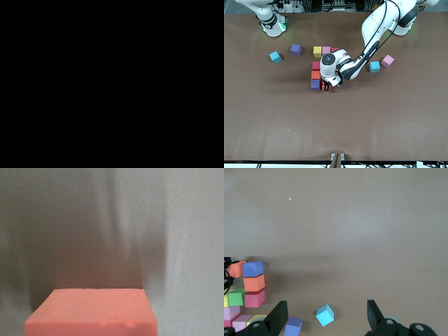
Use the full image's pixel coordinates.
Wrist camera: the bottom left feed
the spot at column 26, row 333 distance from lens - 11.0 cm
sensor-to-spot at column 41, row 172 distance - 14.4 cm
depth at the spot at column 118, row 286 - 16.6 cm
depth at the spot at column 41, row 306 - 13.0 cm
